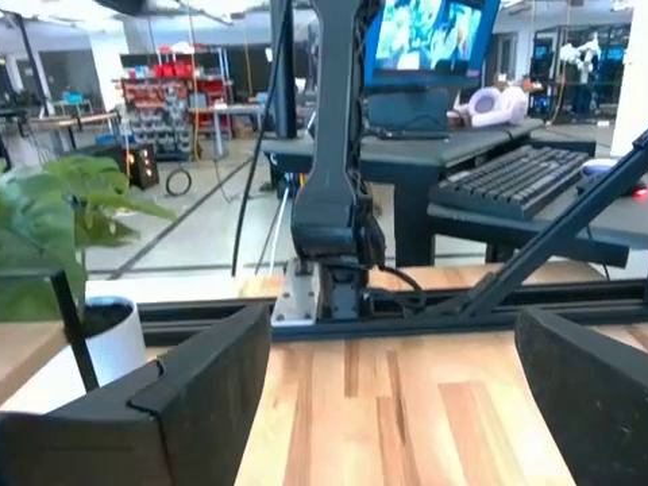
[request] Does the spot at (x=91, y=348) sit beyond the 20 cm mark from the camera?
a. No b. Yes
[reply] b
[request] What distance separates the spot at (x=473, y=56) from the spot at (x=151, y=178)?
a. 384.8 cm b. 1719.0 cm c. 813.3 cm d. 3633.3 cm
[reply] a
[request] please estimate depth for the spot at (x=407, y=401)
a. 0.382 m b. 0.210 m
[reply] a
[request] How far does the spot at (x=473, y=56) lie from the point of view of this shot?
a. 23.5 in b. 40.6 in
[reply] b
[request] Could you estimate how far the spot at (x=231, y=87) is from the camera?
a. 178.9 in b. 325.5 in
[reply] a
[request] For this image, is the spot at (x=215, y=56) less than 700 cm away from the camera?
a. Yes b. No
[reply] a
